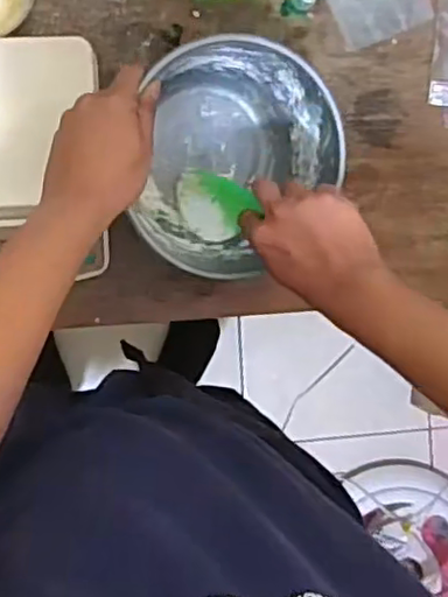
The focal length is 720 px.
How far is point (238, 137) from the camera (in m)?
0.591
